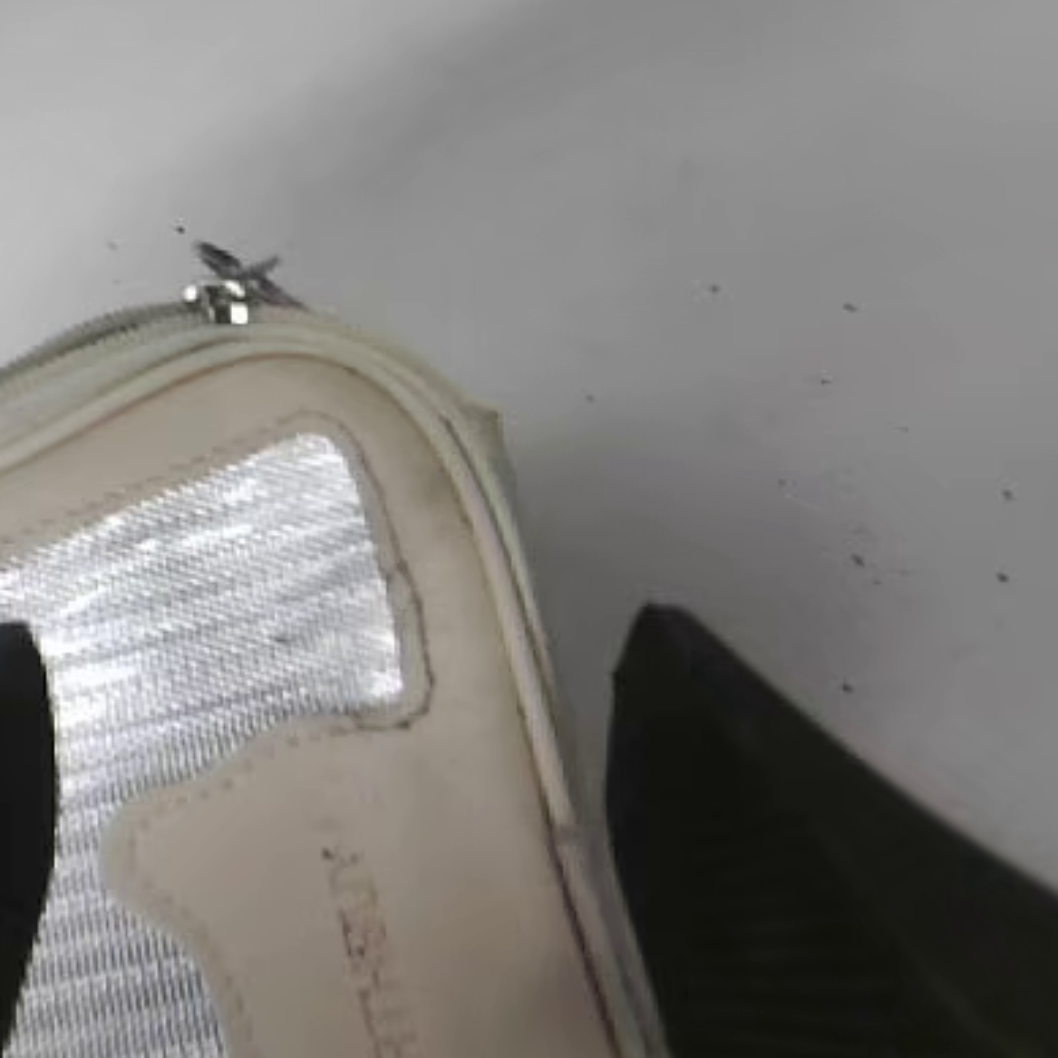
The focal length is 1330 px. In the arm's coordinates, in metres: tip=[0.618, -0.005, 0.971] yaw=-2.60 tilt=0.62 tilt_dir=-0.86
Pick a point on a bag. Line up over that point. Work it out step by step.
Bag: pixel (243, 939)
Going straight down, the gripper lands at: (421, 703)
Offset right in the picture ≈ -0.017 m
Offset up in the picture ≈ -0.027 m
Picture right, in the arm's axes = (cos(yaw), sin(yaw)) = (cos(-2.60), sin(-2.60)) = (-0.857, -0.516)
Picture up, in the arm's axes = (-sin(yaw), cos(yaw)) = (0.516, -0.857)
Move = offset right × picture right + offset up × picture up = -0.017 × (-0.857, -0.516) + (-0.027) × (0.516, -0.857) = (0.001, 0.032) m
New position = tip + move = (0.618, -0.005) + (0.001, 0.032) = (0.619, 0.027) m
Length of the move = √(0.001² + 0.032²) = 0.032 m
Already lined up (within 0.02 m)? 0.032 ≥ 0.02, so no
